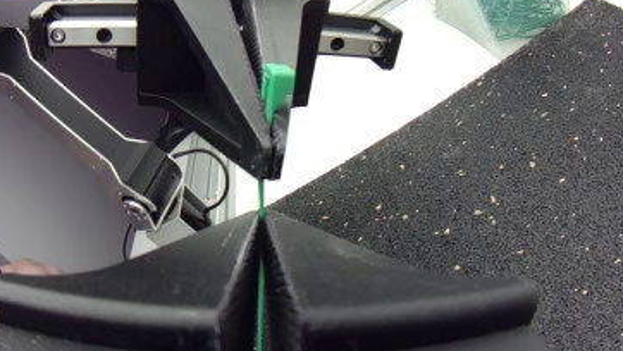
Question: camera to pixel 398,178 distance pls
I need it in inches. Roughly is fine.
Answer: 16 inches

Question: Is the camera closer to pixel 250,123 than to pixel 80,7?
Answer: yes

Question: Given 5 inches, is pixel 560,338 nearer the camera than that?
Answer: no

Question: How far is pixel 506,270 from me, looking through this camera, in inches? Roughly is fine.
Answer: 11 inches

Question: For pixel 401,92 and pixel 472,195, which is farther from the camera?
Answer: pixel 401,92

